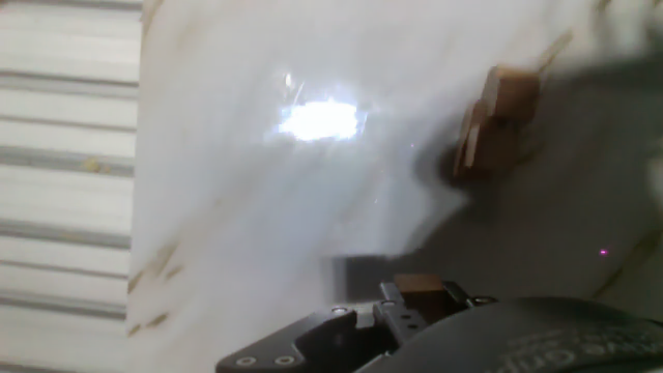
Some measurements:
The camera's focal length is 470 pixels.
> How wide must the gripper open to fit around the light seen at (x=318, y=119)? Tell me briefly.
The width across the light seen at (x=318, y=119) works out to 2.1 cm.
